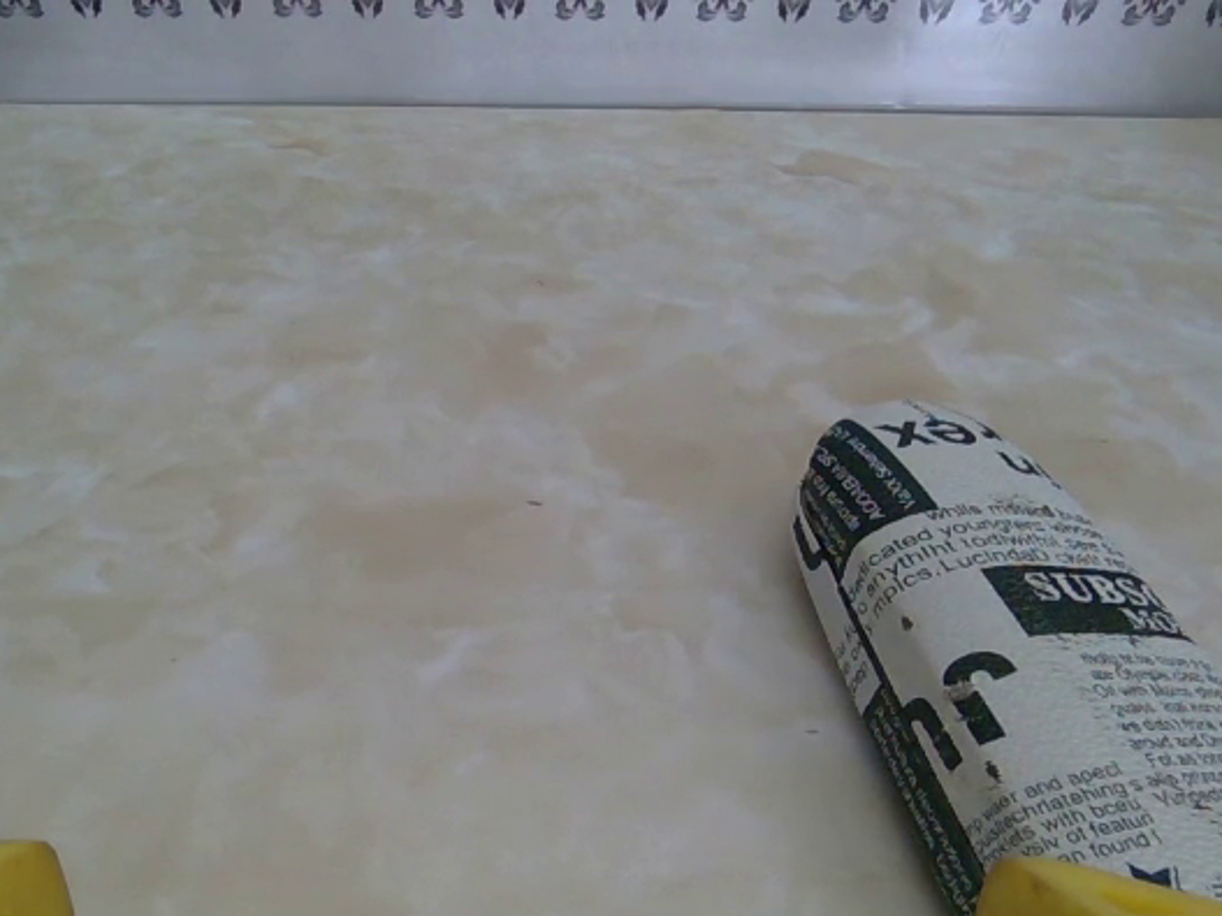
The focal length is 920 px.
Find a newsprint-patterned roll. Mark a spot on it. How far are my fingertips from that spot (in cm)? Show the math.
Where the fingertips would meet: at (523, 897), depth ≈ 9.4 cm
Newsprint-patterned roll: at (1019, 673), depth ≈ 15.0 cm
Forward = object depth - fingertip depth = 15.0 - 9.4 = 5.6 cm
Right of the fingertips ≈ 8.2 cm
Down from the fingertips ≈ -1.6 cm
Total distance = √(forward² + right² + down²) = √(5.6² + 8.2² + (-1.6)²) = 10.1 cm
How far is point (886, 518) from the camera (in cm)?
17.9
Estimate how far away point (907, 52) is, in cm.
39.1
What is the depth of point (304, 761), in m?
0.182
